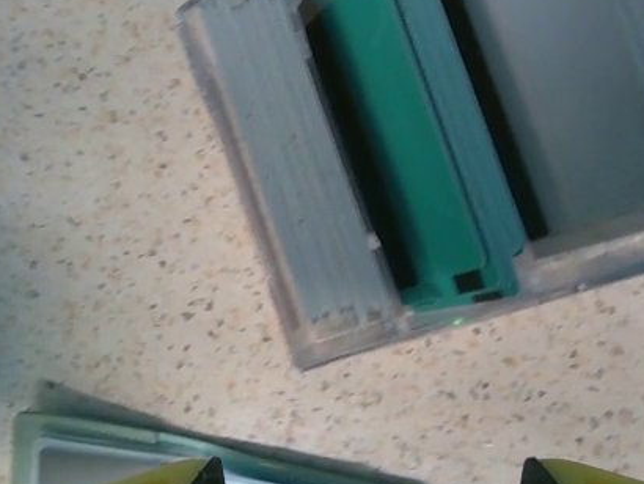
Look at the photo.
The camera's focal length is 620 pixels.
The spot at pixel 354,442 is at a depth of two hundred six millimetres.
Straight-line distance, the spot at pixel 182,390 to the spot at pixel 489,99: one hundred fifty-six millimetres.
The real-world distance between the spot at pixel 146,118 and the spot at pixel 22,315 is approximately ninety-six millimetres.
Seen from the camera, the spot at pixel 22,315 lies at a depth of two hundred fifty-three millimetres.
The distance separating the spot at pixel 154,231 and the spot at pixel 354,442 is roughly one hundred four millimetres.
